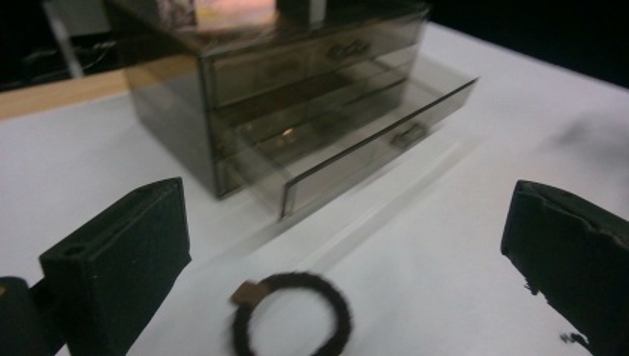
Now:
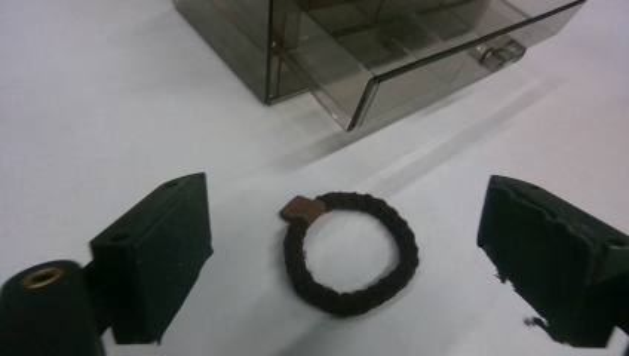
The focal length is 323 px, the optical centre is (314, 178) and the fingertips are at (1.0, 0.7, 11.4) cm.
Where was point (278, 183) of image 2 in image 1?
[229, 270]
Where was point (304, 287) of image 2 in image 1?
out of view
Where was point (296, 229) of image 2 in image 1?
[243, 313]
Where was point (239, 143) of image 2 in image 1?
[195, 238]
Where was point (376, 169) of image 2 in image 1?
[316, 246]
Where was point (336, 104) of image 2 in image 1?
[267, 200]
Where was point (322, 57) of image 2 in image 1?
[251, 163]
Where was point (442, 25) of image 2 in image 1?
[368, 110]
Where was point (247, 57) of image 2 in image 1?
[200, 161]
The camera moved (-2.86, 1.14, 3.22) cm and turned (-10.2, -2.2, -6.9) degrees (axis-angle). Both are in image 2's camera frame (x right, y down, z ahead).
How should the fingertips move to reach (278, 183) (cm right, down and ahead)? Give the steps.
Match in image 1: (229, 270)
Lens distortion: small
Corrected for the turn = (229, 270) rotated by (10.2, 2.2, 6.9) degrees = (238, 200)
Shift in x = 238 - 278 = -40 px
Pixels from centre = 238 - 314 = -76 px
Depth = (focal length · move right - pixels from centre · move ahead) / shift = (323 · (-2.86) - (-76) · 3.22) / (-40) = (-923.78 - (-244.72)) / (-40) = -679.06 / (-40) = 17.0 cm
Right of the camera = (x - centre x) · depth / focal length = (278 - 314) · 17.0 / 323 = -1.9 cm
Down from the camera = (y - centre y) · depth / focal length = (183 - 178) · 17.0 / 323 = 0.3 cm
From the fingertips = (right, down, depth) - fingertips = (-1.9, 0.3, 17.0) - (1.0, 0.7, 11.4) = (-2.9, -0.4, 5.6) cm
Would closing now pinch that exact spot? no
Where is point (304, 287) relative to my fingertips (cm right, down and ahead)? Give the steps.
Match in image 1: out of view, so can't triangulate
Estimated depth ≈ 13.5 cm
Right of the camera = (x - centre x) · depth / focal length = (304 - 314) · 13.5 / 323 = -0.4 cm
Down from the camera = (y - centre y) · depth / focal length = (287 - 178) · 13.5 / 323 = 4.6 cm
From the fingertips = (right, down, depth) - fingertips = (-0.4, 4.6, 13.5) - (1.0, 0.7, 11.4) = (-1.4, 3.9, 2.1) cm
Would closing now pinch that exact spot? no
